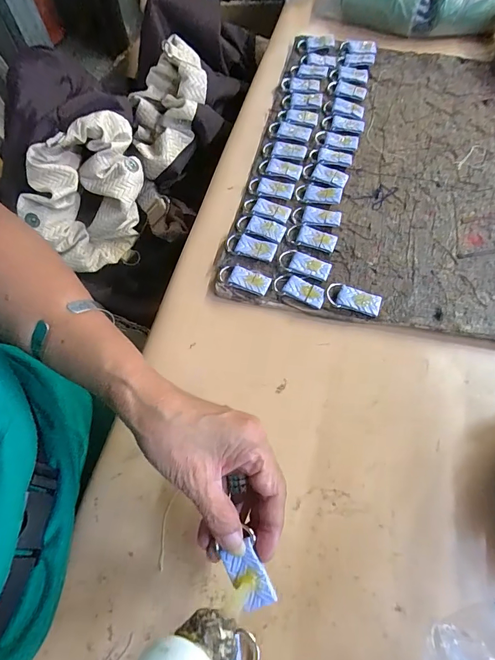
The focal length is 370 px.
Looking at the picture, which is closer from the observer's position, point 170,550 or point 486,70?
point 170,550

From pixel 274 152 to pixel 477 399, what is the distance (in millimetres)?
322

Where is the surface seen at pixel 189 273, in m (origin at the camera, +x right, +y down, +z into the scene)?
(-0.055, -0.053, 0.354)

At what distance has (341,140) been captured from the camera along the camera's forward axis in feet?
1.417

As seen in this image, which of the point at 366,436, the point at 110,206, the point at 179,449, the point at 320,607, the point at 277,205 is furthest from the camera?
the point at 110,206

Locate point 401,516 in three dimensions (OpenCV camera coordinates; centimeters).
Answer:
(11.0, 13.3, 26.7)

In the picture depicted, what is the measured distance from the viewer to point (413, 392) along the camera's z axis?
30.5 centimetres

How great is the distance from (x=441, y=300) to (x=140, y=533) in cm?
30.9

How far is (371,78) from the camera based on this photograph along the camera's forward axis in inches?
18.99

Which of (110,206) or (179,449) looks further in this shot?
(110,206)

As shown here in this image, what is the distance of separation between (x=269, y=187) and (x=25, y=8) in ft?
5.097

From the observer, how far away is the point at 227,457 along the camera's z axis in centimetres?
21.1

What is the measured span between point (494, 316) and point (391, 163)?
0.206 m

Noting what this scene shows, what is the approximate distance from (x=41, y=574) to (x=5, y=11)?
184.0 cm

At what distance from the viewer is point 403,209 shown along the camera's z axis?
38.7 centimetres

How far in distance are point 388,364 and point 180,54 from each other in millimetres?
481

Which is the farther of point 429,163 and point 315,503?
point 429,163

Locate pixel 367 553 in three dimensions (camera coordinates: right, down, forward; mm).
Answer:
(83, 154, 258)

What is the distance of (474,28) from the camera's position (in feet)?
1.709

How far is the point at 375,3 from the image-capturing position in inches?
20.80

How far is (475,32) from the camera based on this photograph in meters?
0.526

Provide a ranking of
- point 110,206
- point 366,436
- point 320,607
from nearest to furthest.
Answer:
point 320,607 < point 366,436 < point 110,206

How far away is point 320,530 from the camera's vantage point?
26.6 centimetres
